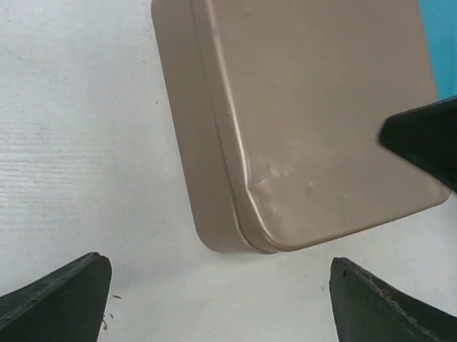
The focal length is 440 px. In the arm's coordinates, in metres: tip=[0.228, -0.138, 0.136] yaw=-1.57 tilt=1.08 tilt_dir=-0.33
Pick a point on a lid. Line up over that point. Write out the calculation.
Lid: at (313, 43)
Where the gripper would land: (113, 262)
Offset right in the image ≈ 0.096 m
Offset up in the image ≈ 0.132 m
Image right, in the arm's axes = (cos(yaw), sin(yaw)) = (cos(-1.57), sin(-1.57)) = (0.001, -1.000)
Image up, in the arm's axes = (-sin(yaw), cos(yaw)) = (1.000, 0.001)
Move = offset right × image right + offset up × image up = 0.096 × (0.001, -1.000) + 0.132 × (1.000, 0.001) = (0.132, -0.096) m
Target = tip + move = (0.228, -0.138) + (0.132, -0.096) = (0.360, -0.234) m
Length of the move = √(0.132² + (-0.096)²) = 0.163 m
Already lined up (within 0.02 m)? 0.163 ≥ 0.02, so no
